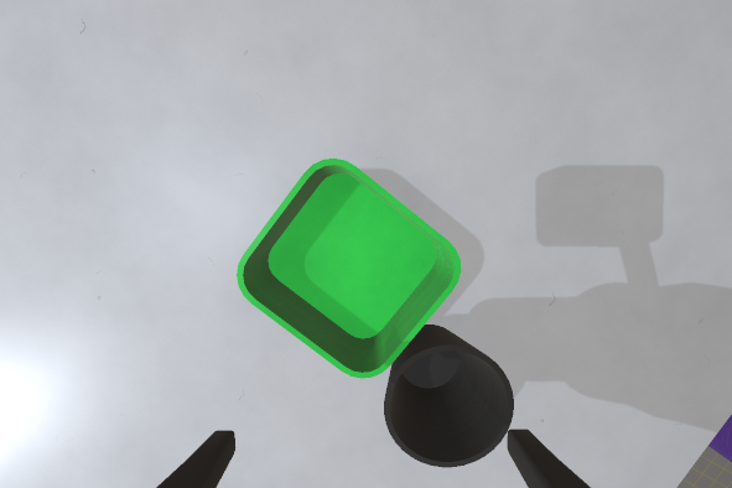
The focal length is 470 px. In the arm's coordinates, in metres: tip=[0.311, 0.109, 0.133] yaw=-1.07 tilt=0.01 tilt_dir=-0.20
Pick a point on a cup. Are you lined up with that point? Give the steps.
Cup: at (446, 400)
Going straight down, the gripper lands at: (367, 309)
Offset right in the picture ~ 0.049 m
Offset up in the picture ~ -0.054 m
Picture right, in the arm's axes = (cos(yaw), sin(yaw)) = (cos(-1.07), sin(-1.07)) = (0.480, -0.877)
Picture up, in the arm's axes = (-sin(yaw), cos(yaw)) = (0.877, 0.480)
Move = offset right * picture right + offset up * picture up = 0.049 * (0.480, -0.877) + (-0.054) * (0.877, 0.480) = (-0.024, -0.069) m
Goal = tip + move = (0.311, 0.109) + (-0.024, -0.069) = (0.287, 0.040) m
Length of the move = sqrt((-0.024)**2 + (-0.069)**2) = 0.073 m
Lined up (within 0.02 m)? 0.073 >= 0.02, so no
